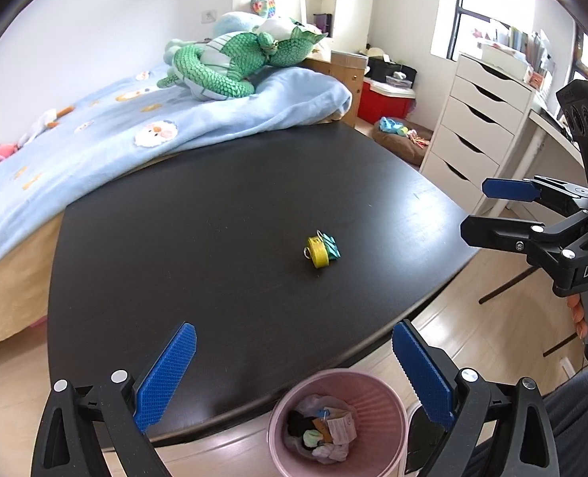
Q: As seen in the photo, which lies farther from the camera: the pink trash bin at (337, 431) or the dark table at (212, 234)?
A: the pink trash bin
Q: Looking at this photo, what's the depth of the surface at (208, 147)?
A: 39.7 cm
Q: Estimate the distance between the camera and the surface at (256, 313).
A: 19.9 cm
